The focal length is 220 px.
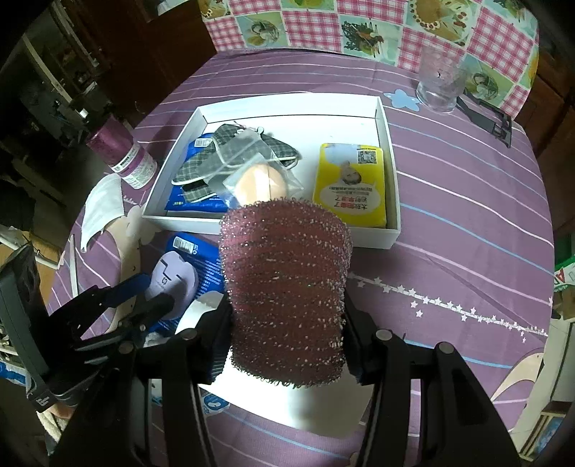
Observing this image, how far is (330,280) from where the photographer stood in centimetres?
8.4

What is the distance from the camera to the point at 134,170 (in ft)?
0.831

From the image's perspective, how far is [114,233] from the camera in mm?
273

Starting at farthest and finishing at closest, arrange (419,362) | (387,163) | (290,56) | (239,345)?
(290,56)
(387,163)
(239,345)
(419,362)

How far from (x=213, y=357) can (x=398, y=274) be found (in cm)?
17.3

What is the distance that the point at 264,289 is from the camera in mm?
82

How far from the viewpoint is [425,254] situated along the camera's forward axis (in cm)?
18.2

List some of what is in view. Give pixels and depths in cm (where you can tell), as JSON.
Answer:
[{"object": "clear glass", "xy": [437, 83]}, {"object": "white box", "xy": [390, 180], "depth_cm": 18.3}, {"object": "yellow sponge pack", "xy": [350, 183], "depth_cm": 19.9}, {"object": "bagged peach puff", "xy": [259, 181], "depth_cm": 21.2}, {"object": "pink glittery mesh scrubber", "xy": [286, 287]}]

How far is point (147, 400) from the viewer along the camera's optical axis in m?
0.050

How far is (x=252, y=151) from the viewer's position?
212 millimetres

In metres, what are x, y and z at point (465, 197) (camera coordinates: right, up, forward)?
(0.212, 0.046, 0.192)

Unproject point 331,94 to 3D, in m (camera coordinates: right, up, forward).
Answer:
(0.060, 0.184, 0.238)

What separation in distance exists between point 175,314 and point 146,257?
0.107m

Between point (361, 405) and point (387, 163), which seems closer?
point (361, 405)

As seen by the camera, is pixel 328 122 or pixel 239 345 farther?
pixel 328 122

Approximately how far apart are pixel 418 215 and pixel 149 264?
0.313 meters

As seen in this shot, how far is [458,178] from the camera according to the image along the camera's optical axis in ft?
0.662

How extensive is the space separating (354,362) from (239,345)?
0.046 m
